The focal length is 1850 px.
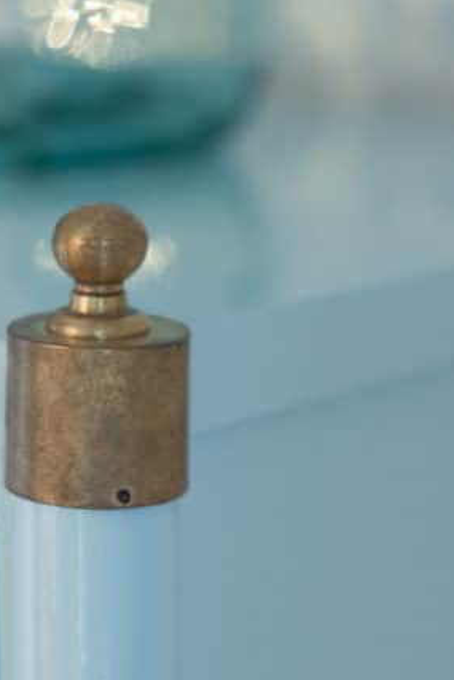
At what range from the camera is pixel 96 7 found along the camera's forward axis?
59 centimetres

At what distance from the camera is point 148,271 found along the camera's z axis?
0.44 meters

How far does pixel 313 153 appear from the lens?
678mm

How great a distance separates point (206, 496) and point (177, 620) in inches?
1.2

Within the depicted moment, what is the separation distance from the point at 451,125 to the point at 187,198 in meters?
0.22

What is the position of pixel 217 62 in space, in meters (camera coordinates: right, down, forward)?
(0.00, -0.09, 0.63)

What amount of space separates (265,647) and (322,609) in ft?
0.07

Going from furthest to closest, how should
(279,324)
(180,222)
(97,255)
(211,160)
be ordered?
(211,160) → (180,222) → (279,324) → (97,255)

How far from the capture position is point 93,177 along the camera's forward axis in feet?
1.99

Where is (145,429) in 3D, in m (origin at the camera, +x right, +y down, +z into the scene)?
(-0.01, 0.02, 0.32)

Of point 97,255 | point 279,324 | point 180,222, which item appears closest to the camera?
point 97,255

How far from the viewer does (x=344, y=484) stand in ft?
1.39

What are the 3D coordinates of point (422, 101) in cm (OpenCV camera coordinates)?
(8, -10, 77)

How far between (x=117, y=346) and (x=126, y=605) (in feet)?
0.17

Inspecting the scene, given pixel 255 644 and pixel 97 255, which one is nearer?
pixel 97 255

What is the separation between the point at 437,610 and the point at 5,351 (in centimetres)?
16

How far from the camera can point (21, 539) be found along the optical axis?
1.12ft

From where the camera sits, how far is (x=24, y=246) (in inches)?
18.8

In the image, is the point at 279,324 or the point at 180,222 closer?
the point at 279,324

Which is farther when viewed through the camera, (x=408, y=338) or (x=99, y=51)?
(x=99, y=51)

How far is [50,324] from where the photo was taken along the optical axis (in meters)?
0.33

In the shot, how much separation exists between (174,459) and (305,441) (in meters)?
0.08

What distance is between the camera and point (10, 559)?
0.36 meters
